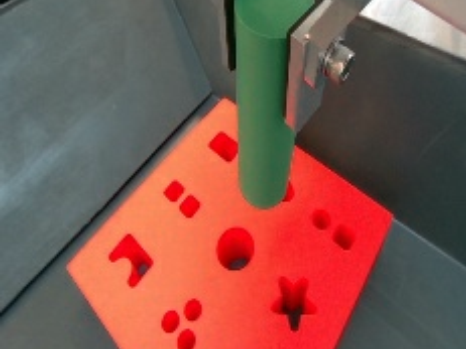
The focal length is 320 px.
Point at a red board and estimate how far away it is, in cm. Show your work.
Position in the image: (206, 295)
Endpoints: (125, 202), (331, 348)
Size in pixels = sqrt((331 - 125)^2 + (348 - 202)^2) = 252 px
Real size ≈ 22.7 cm
Depth = focal length * real size / size in pixels = 320 * 22.7 / 252 = 28.8 cm
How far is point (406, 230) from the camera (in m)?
0.354
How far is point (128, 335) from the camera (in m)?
0.262
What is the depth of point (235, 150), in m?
0.375
